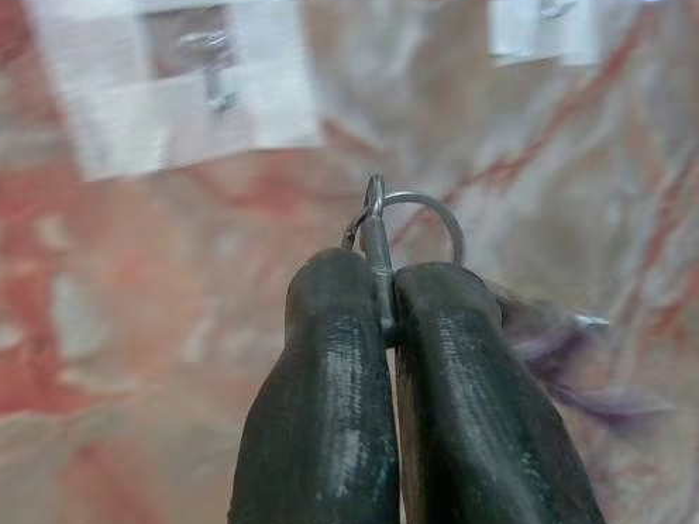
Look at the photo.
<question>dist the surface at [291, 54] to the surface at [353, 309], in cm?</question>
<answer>19.0</answer>
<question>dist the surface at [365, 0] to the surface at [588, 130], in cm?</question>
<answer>20.0</answer>
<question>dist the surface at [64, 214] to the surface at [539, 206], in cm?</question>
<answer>28.1</answer>
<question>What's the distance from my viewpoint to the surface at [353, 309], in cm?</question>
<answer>7.8</answer>
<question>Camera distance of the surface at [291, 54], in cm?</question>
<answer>24.1</answer>
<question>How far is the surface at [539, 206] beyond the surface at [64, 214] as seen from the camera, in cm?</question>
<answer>16.4</answer>
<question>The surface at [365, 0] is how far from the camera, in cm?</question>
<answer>25.5</answer>
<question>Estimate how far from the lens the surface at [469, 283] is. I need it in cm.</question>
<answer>8.7</answer>
